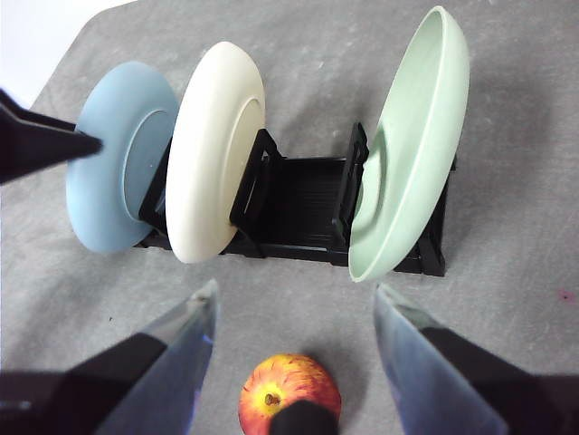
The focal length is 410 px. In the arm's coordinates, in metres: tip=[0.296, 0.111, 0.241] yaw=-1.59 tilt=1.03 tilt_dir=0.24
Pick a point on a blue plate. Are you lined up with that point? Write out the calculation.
Blue plate: pixel (129, 111)
Spot straight below the gripper: (406, 411)
Gap right in the image ≈ -0.187 m
Gap up in the image ≈ 0.230 m
Image right, in the arm's axes = (cos(yaw), sin(yaw)) = (cos(-1.59), sin(-1.59)) = (-0.019, -1.000)
Image up, in the arm's axes = (-sin(yaw), cos(yaw)) = (1.000, -0.019)
Move = gap right × image right + gap up × image up = -0.187 × (-0.019, -1.000) + 0.230 × (1.000, -0.019) = (0.234, 0.183) m
Goal = tip + move = (0.296, 0.111) + (0.234, 0.183) = (0.530, 0.294) m
Distance to move = √(0.234² + 0.183²) = 0.297 m
Lined up (within 0.02 m)? 0.297 ≥ 0.02, so no
